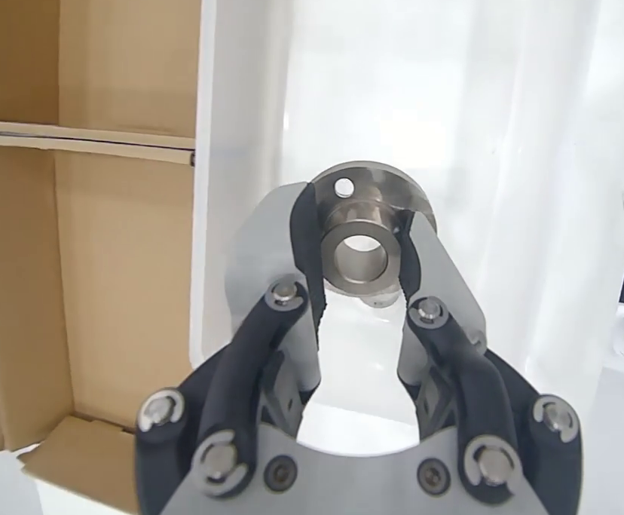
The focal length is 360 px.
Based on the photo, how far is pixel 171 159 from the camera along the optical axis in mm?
245

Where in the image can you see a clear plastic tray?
(219, 45)

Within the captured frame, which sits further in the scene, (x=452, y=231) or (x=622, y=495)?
(x=622, y=495)

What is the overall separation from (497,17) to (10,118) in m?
0.40

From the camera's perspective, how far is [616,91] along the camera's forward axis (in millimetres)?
209

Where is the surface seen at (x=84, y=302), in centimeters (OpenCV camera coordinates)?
(-23.1, 4.5, 39.2)

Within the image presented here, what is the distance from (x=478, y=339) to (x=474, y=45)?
0.24 metres

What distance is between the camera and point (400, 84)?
0.25m

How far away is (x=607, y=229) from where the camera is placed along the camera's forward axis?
23.2cm

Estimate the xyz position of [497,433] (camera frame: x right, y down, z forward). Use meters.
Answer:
(0.033, 0.032, 0.063)

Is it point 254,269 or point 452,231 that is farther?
point 452,231

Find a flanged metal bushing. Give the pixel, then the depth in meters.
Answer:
[359, 256], 0.129 meters

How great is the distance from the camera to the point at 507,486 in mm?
56

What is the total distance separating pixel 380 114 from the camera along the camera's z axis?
0.26 m

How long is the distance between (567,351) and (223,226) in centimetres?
27.0

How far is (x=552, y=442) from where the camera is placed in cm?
6.6

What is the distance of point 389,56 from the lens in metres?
0.25

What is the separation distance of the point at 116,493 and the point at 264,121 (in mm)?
359

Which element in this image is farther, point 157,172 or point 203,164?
point 157,172
